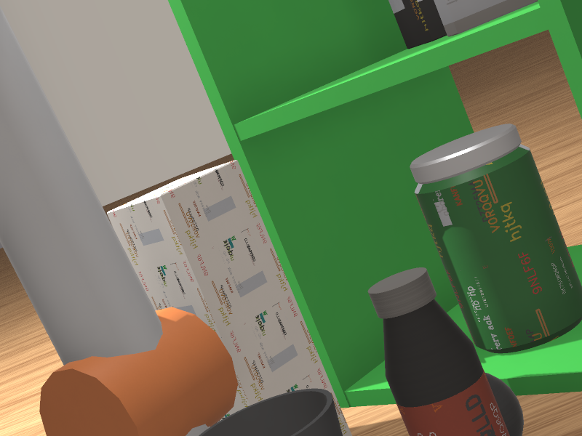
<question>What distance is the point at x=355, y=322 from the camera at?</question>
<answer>The point at x=355, y=322 has a depth from the camera of 32 inches.</answer>
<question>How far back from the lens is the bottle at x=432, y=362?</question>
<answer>Looking through the camera, the bottle at x=432, y=362 is about 19 inches away.</answer>
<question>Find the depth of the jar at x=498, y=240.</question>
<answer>Measured from the camera, the jar at x=498, y=240 is 28 inches away.</answer>
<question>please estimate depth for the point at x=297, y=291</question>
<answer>Relative to the camera, the point at x=297, y=291 sits at a depth of 31 inches.</answer>
